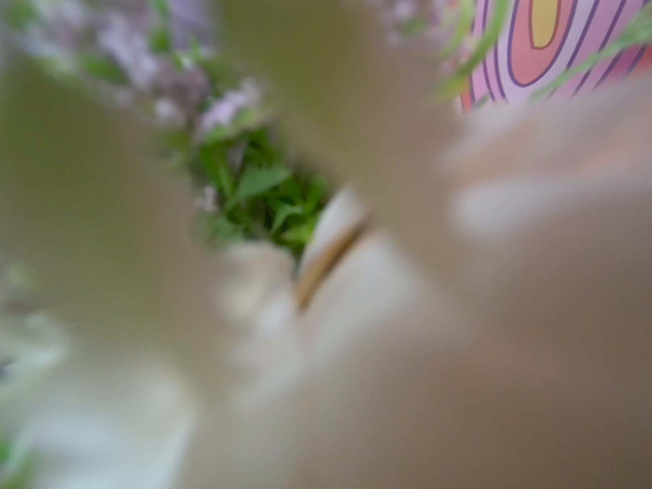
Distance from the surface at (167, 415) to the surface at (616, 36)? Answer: 54.4 centimeters.
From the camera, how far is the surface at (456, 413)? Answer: 7.2 centimeters.
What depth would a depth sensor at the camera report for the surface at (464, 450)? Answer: 6.7 centimeters.
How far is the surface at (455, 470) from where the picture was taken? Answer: 6.6 centimeters.
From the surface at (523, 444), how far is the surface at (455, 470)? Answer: 1.6 centimeters.
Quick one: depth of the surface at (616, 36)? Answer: 34.5 centimeters.
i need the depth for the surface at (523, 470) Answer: 6.6 centimeters.
